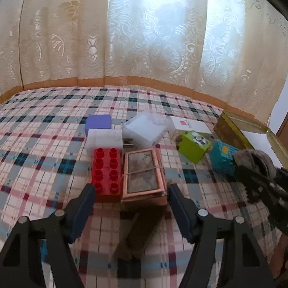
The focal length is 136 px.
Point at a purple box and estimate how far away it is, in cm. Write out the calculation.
Pixel: (98, 123)
Opposite edges: (84, 126), (111, 124)
Apparent size = √((111 - 84)² + (126 - 124)²) = 27 px
Real size ≈ 4.1 cm
Distance from the camera = focal length × real size / apparent size = 136 × 4.1 / 27 = 20.7 cm
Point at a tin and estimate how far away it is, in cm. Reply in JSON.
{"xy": [234, 131], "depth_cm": 20.6}
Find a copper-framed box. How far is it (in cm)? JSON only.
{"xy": [143, 175], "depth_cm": 12.9}
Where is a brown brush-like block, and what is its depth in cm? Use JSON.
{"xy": [135, 235], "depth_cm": 10.8}
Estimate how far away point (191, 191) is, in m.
0.16
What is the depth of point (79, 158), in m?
0.17
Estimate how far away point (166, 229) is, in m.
0.12
